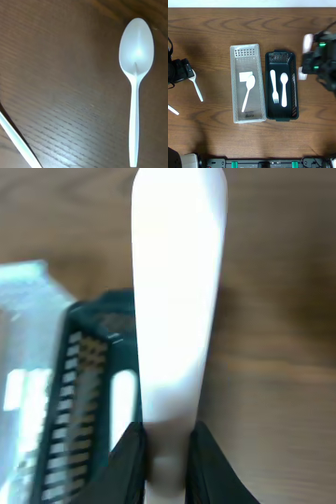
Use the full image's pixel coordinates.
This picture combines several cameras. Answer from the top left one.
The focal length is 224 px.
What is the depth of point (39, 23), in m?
0.24
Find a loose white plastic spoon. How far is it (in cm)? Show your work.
Position in the image: (134, 89)
Opposite edges: (129, 159), (139, 18)
Apparent span = sqrt((139 - 129)**2 + (159 - 18)**2) = 141 px
Physical span ~ 16.1 cm
Depth = focal length * physical span / apparent span = 224 * 16.1 / 141 = 25.6 cm
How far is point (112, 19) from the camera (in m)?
0.24
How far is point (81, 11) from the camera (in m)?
0.24
